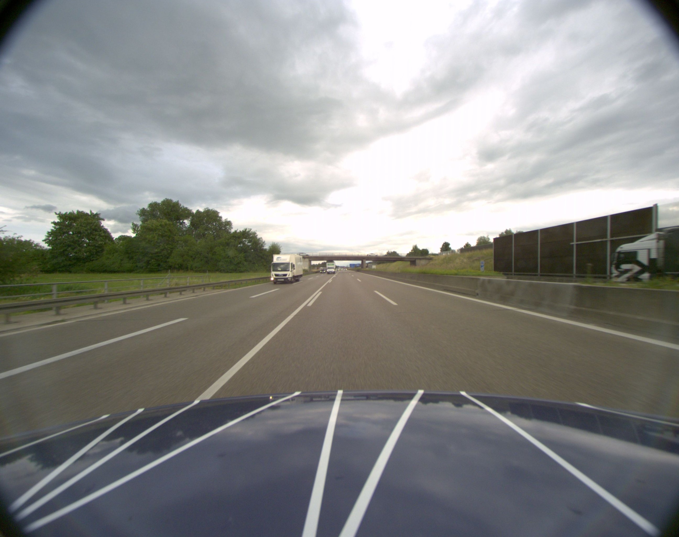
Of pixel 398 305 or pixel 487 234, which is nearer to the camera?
pixel 398 305

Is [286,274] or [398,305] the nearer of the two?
[398,305]

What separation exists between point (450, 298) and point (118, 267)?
286 feet

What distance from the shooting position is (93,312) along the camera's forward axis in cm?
1001

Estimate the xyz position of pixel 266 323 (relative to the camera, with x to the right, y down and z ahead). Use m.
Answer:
(-2.39, 1.65, 7.61)

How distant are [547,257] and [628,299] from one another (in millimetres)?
33836

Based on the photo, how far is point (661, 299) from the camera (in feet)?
16.0

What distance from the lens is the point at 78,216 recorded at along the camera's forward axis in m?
68.0

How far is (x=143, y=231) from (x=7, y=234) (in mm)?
53403

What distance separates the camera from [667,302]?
478cm

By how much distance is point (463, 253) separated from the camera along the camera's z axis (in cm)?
7296

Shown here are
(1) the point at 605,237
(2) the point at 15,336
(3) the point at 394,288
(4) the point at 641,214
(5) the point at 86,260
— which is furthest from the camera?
(5) the point at 86,260

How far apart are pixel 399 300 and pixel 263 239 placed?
241 ft

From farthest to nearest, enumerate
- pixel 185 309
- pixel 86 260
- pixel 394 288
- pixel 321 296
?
pixel 86 260 > pixel 394 288 > pixel 321 296 > pixel 185 309

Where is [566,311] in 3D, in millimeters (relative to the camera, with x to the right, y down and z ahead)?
(6475, 1144, 6850)

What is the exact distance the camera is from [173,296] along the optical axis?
609 inches

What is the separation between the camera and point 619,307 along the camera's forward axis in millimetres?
5614

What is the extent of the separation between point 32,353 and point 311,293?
12.3 m

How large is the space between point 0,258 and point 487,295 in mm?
43164

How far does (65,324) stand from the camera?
26.9 feet

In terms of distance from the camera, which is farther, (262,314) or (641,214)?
(641,214)

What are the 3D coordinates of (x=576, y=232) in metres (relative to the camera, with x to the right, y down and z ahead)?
(27.52, -4.51, 27.86)

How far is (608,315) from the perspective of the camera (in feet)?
19.1
